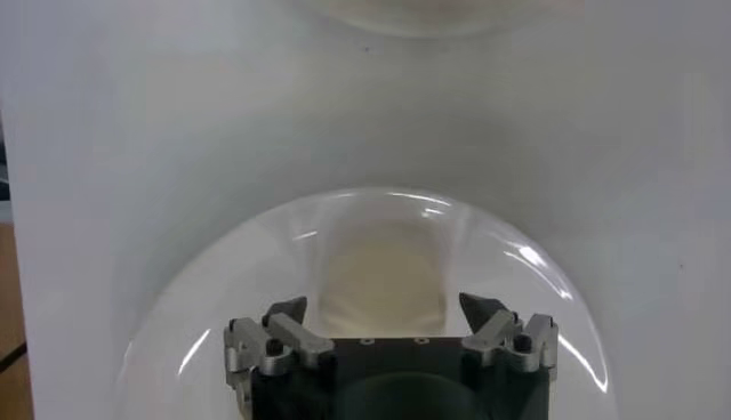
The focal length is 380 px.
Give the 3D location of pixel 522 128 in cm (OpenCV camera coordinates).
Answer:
(10.4, -6.0, 25.3)

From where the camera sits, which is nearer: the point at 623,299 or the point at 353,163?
the point at 353,163

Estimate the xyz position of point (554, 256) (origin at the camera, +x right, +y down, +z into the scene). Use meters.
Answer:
(0.129, 0.027, 0.260)

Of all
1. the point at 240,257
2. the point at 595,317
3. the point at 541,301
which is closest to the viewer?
the point at 240,257

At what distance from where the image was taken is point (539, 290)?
24.0 cm

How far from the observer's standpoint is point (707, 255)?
10.67 inches

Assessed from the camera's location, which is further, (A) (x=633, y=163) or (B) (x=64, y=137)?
(A) (x=633, y=163)

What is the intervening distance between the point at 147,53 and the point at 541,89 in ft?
0.833

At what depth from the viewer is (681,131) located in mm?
264

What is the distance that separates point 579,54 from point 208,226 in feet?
0.891

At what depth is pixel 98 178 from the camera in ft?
0.753

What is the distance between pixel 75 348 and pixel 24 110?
0.488 feet

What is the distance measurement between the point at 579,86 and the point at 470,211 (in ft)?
0.402

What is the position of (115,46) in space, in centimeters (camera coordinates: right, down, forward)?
(-15.4, -10.4, 22.6)

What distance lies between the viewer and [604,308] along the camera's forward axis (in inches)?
10.50

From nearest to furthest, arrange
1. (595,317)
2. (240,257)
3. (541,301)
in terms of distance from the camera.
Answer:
(240,257) → (541,301) → (595,317)

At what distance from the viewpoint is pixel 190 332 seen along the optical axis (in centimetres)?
22.2

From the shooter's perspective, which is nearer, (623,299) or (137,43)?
(137,43)

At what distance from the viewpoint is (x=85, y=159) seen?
22.8 cm

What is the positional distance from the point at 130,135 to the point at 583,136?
0.970 feet

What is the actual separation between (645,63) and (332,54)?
0.708ft

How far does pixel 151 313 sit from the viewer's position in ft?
0.696

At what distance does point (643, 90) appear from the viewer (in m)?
0.259
